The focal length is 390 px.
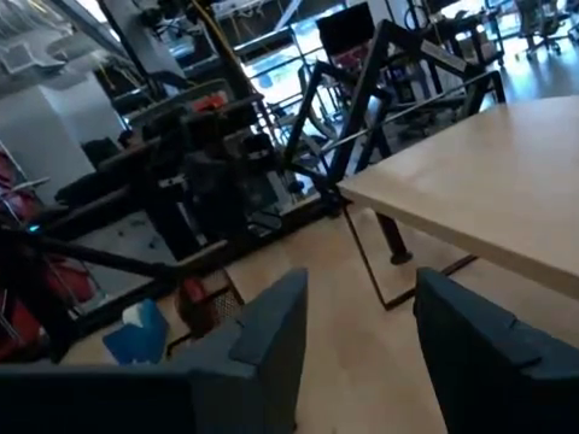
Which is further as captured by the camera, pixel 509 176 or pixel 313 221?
pixel 313 221

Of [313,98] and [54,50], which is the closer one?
[313,98]

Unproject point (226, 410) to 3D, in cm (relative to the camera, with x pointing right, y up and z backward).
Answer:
(-0.7, -2.2, -4.5)

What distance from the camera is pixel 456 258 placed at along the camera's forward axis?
432 mm

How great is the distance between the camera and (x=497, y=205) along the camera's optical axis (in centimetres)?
19.2

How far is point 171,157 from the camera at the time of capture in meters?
0.58

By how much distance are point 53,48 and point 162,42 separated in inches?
130.06

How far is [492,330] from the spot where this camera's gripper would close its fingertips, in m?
0.04

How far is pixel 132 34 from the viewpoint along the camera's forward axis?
111.3cm

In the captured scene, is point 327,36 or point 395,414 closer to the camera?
point 395,414

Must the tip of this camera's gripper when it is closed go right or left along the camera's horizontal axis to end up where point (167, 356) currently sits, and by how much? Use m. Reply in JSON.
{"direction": "left", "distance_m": 0.183}

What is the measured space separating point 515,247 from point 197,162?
1.579 feet

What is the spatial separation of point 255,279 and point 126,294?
1.042 ft

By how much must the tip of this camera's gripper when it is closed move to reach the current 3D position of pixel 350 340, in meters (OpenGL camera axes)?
(0.041, -0.103, -0.275)

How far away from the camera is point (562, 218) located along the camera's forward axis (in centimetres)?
15.7

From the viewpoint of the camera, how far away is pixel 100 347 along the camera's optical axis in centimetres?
66.4

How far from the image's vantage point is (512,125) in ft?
0.99

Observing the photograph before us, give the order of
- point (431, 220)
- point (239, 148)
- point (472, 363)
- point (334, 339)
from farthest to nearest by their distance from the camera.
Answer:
1. point (239, 148)
2. point (334, 339)
3. point (431, 220)
4. point (472, 363)

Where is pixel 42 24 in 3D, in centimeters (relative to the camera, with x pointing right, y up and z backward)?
(-222.0, 173.9, -372.1)

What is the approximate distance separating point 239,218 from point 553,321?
0.57m

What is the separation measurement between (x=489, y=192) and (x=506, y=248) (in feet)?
0.20

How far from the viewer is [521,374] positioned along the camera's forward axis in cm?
5.4

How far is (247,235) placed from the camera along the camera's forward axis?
81.4cm

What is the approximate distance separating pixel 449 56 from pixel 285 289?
461mm

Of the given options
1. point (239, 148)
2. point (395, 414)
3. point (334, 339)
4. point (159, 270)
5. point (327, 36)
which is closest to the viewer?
point (395, 414)

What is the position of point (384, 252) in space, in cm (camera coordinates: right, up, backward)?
(12.7, -4.8, -51.6)

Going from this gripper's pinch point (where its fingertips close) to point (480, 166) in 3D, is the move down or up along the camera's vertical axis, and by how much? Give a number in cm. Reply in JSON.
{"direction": "up", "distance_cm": 5.2}
